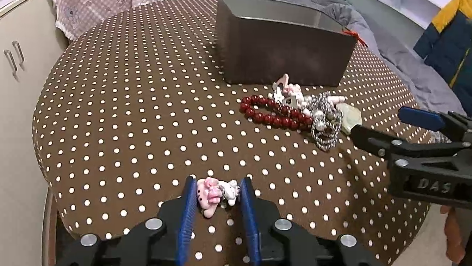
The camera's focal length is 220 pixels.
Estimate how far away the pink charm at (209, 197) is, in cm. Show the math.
Actual size ≈ 2.0 cm
Opposite edges: (205, 179), (214, 213)
Size in the image = √((214 - 205)² + (213 - 179)²) = 35 px
Depth = focal length · actual size / size in the image = 220 · 2.0 / 35 = 12.6 cm
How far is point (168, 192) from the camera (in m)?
0.124
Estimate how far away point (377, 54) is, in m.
0.769
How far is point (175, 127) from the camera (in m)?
0.159
